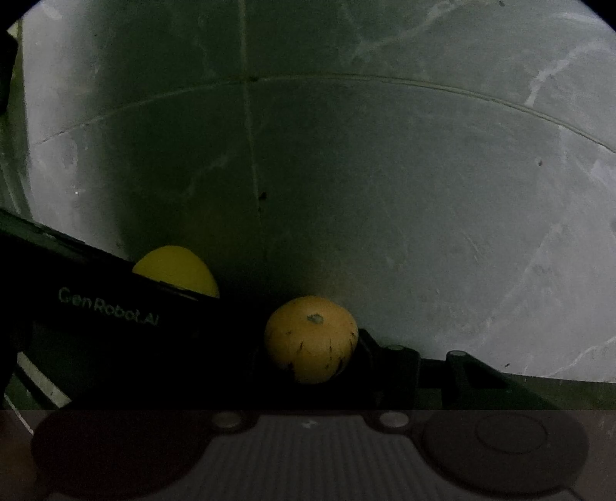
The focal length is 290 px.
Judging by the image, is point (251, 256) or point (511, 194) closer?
point (511, 194)

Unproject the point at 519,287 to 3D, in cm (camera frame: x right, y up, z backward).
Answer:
(9.8, -0.8, -11.0)

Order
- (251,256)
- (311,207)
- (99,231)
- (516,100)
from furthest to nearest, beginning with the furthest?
(99,231), (251,256), (311,207), (516,100)

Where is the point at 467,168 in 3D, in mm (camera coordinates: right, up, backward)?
(58, 38, -91)

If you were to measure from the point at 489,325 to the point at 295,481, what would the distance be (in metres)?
0.131

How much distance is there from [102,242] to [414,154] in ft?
0.847

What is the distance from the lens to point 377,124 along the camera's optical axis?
3.65 inches

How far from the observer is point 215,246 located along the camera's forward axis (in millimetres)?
156

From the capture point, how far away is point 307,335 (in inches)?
4.09

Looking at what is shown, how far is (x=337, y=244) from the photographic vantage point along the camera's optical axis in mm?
129

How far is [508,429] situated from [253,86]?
139 millimetres

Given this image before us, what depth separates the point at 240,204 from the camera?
0.436 ft

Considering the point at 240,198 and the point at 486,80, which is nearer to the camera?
the point at 486,80

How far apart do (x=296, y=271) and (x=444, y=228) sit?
2.96 inches

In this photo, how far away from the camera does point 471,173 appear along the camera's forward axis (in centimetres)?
9.1

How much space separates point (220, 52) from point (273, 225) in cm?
8.5

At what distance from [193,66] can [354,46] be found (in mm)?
71

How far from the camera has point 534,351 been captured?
0.125 metres

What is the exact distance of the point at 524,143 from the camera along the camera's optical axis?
7.6 cm

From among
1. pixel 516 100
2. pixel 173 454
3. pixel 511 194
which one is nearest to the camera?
pixel 173 454

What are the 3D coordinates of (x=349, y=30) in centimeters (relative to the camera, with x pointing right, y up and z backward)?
(1.2, 8.3, -7.3)

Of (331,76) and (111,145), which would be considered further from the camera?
(111,145)

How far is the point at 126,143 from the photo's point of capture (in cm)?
13.3
